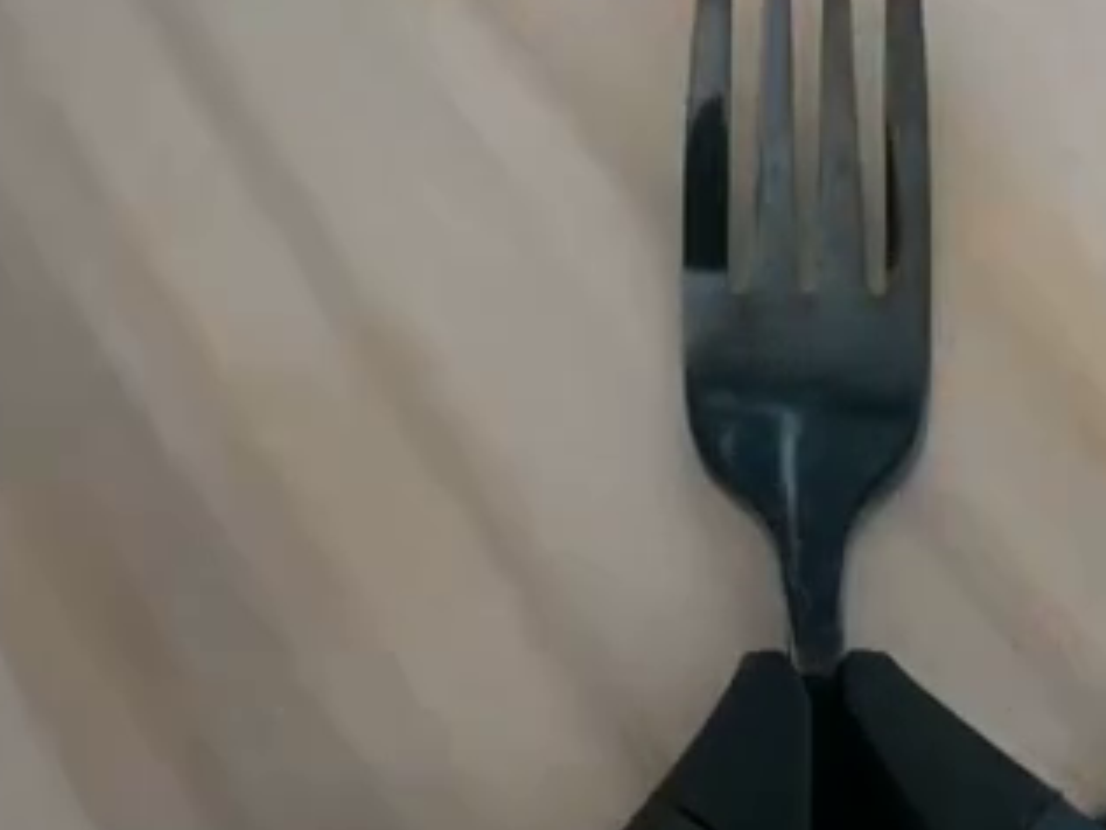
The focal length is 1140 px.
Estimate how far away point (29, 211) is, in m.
0.127
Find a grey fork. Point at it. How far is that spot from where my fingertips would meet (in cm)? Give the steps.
Where the fingertips would meet: at (834, 700), depth: about 10.9 cm
Grey fork: at (806, 341), depth: about 11.3 cm
Ahead = object depth - fingertip depth = 11.3 - 10.9 = 0.4 cm
Right of the fingertips: about -0.2 cm
Down from the fingertips: about -3.5 cm
Straight-line distance = sqrt(ahead^2 + right^2 + down^2) = sqrt(0.4^2 + (-0.2)^2 + (-3.5)^2) = 3.5 cm
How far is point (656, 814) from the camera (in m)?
0.071
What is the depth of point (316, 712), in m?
0.115
